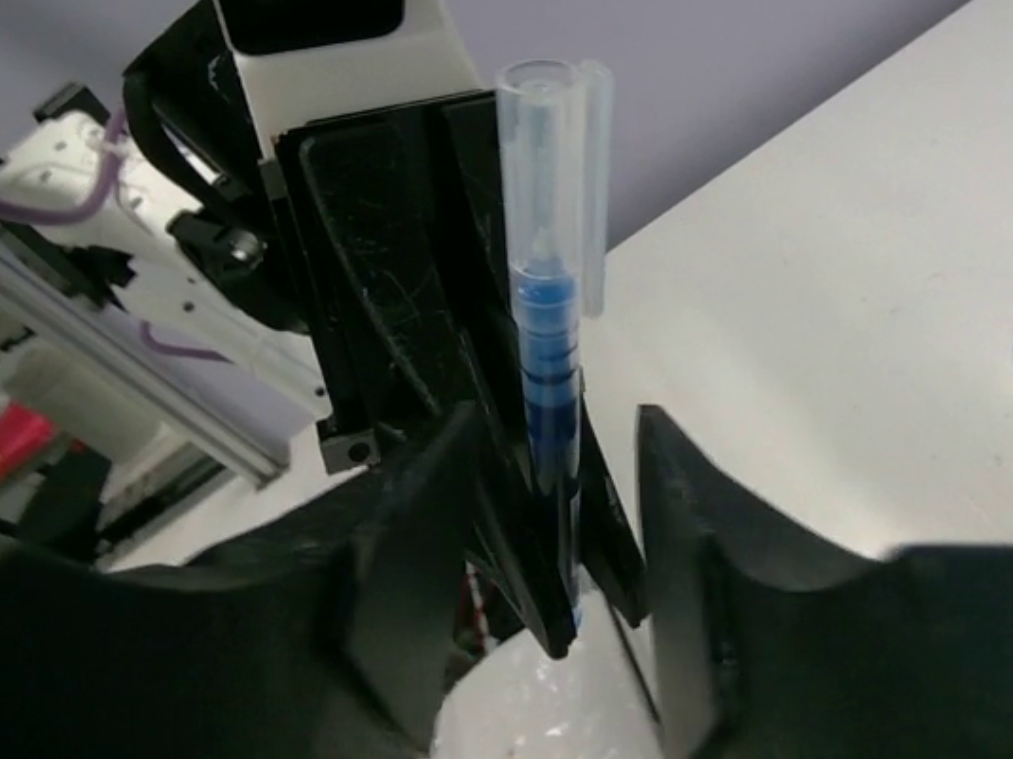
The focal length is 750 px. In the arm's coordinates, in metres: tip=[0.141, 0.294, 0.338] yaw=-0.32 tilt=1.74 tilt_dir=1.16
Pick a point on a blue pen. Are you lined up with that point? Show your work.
Blue pen: at (555, 105)
Going straight down, the gripper lands at: (586, 460)
Offset right in the picture ≈ 0.039 m, ignoring height (the point only appears left of the landing spot because of the viewpoint)
Offset up in the picture ≈ -0.016 m, ignoring height (the point only appears above the landing spot because of the viewpoint)
Picture right, in the arm's axes = (cos(yaw), sin(yaw)) = (cos(-0.32), sin(-0.32)) = (0.949, -0.315)
Picture up, in the arm's axes = (-sin(yaw), cos(yaw)) = (0.315, 0.949)
Move = offset right · picture right + offset up · picture up = 0.039 · (0.949, -0.315) + (-0.016) · (0.315, 0.949) = (0.032, -0.027) m
Target = tip + move = (0.141, 0.294) + (0.032, -0.027) = (0.173, 0.267) m
Distance to move = √(0.032² + (-0.027)²) = 0.042 m
Lined up (within 0.02 m)? 0.042 ≥ 0.02, so no
